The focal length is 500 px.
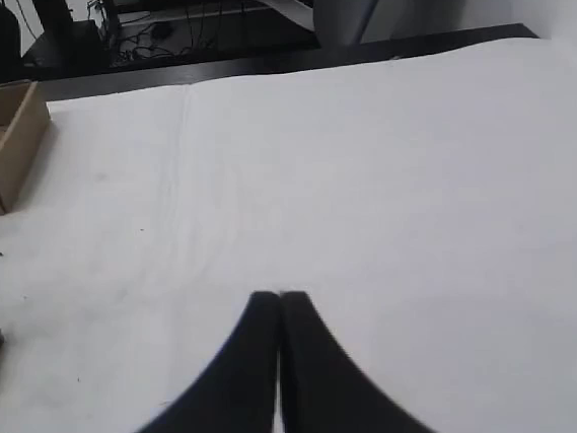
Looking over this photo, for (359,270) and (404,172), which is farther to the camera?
(404,172)

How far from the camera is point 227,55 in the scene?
2216 millimetres

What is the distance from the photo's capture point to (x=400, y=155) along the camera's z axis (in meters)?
0.409

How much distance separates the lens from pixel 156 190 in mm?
395

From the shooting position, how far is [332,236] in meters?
0.342

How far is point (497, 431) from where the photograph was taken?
0.238 metres

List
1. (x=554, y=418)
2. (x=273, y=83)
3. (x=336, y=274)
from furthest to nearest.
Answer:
(x=273, y=83)
(x=336, y=274)
(x=554, y=418)

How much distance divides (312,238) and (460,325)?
4.27 inches

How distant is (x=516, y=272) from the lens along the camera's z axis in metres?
0.309

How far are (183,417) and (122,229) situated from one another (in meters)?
0.312

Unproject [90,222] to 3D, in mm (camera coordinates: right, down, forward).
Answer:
(-147, 4, 370)

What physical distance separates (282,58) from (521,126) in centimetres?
27.6

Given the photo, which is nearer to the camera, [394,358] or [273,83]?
[394,358]

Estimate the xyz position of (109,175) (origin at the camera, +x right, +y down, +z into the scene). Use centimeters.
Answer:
(-15.0, -3.4, 41.4)

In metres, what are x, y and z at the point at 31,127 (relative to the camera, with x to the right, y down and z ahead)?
(-0.226, -0.079, 0.434)

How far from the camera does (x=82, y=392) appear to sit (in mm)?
265

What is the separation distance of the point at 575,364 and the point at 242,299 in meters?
0.181

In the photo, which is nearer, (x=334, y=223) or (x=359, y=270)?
(x=359, y=270)

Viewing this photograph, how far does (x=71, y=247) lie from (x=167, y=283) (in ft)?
0.276

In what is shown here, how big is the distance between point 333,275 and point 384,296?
35 millimetres

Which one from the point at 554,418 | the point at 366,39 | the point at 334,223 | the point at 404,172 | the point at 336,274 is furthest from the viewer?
the point at 366,39

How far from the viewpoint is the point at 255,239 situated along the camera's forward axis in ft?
1.131

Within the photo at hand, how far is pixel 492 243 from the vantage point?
32.8cm
